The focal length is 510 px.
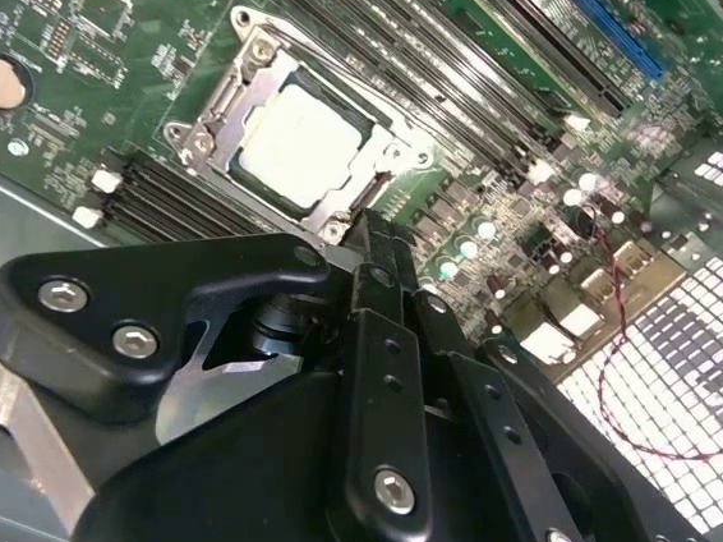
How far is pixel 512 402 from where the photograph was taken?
0.093 meters

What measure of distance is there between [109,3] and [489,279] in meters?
0.207

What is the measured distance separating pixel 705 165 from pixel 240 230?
0.683ft

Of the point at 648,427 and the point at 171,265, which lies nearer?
the point at 171,265

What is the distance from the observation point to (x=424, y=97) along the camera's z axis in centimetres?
21.4

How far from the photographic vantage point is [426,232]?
0.788 feet

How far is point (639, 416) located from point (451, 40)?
16.9 centimetres

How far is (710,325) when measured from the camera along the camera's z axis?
0.672 feet

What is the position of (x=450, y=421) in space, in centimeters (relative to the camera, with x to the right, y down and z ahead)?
(1.6, 2.7, 9.1)

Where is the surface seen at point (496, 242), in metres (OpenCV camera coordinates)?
(0.066, -0.014, 0.252)

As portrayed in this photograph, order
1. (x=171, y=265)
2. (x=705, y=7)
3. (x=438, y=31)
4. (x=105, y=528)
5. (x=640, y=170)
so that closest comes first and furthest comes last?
(x=105, y=528) → (x=171, y=265) → (x=705, y=7) → (x=438, y=31) → (x=640, y=170)

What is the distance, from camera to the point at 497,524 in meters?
0.069

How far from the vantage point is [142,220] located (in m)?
0.234

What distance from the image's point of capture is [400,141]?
0.221m

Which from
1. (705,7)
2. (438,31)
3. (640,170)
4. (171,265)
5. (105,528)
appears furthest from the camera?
(640,170)

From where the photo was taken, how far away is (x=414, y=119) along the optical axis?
21.9cm

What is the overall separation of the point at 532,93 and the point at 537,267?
0.088m

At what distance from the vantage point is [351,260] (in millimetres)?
132

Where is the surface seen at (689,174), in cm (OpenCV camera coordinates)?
(14.5, -4.3, 22.7)

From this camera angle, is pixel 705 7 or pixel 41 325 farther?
pixel 705 7

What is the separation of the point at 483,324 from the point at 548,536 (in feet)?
0.702

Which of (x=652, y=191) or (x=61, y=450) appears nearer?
(x=61, y=450)

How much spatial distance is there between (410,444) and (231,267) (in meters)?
0.046
